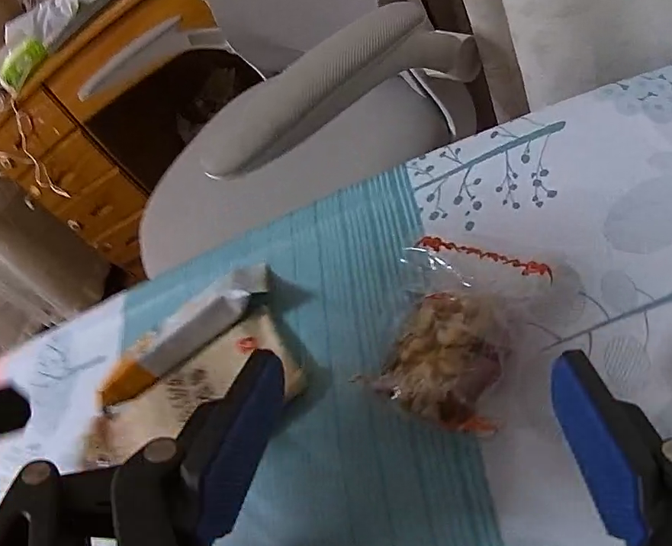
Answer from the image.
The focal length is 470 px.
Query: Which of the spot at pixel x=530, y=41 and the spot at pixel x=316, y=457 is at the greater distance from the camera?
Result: Probably the spot at pixel x=530, y=41.
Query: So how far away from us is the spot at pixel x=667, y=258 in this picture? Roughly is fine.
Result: Maybe 17 cm.
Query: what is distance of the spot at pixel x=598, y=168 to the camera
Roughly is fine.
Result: That's 21 cm.
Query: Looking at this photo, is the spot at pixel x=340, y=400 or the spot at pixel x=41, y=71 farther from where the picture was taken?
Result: It's the spot at pixel x=41, y=71.
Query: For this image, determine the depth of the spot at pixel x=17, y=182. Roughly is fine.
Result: It's roughly 110 cm from the lens.
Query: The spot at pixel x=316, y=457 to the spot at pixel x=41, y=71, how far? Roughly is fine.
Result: Around 110 cm.
